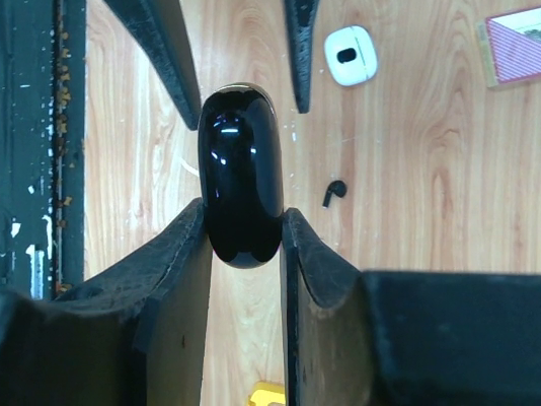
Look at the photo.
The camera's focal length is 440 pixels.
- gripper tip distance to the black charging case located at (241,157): 39 mm.
